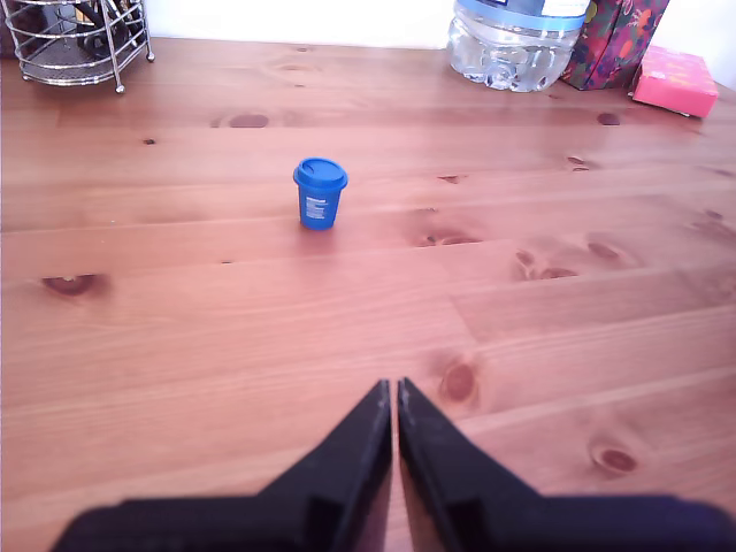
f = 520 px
What is the distance between the camera and point (x=521, y=201)?
a: 24.5 cm b: 37.5 cm
b
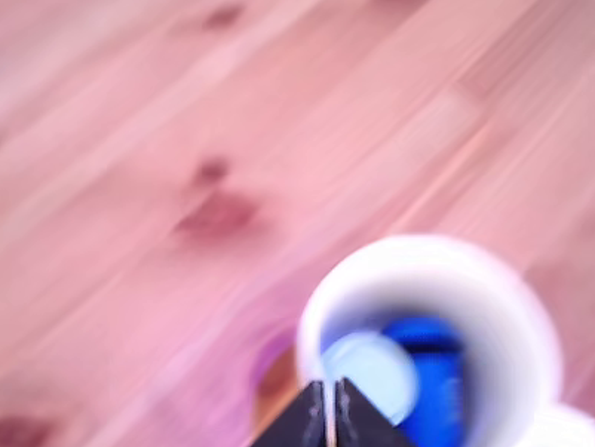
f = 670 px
What is the distance between the camera and point (x=390, y=308)?
a: 47.0 cm b: 26.3 cm
b
